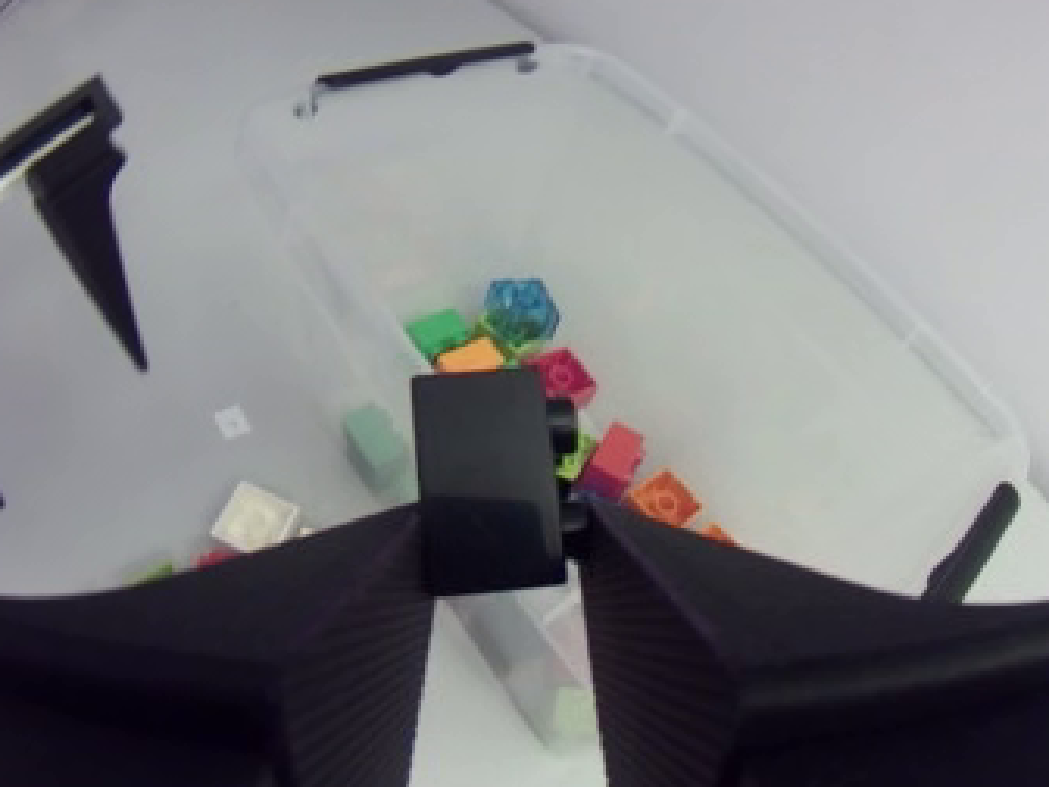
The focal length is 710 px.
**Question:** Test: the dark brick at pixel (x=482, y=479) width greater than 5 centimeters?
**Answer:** no

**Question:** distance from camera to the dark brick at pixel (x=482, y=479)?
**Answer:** 10.5 centimeters

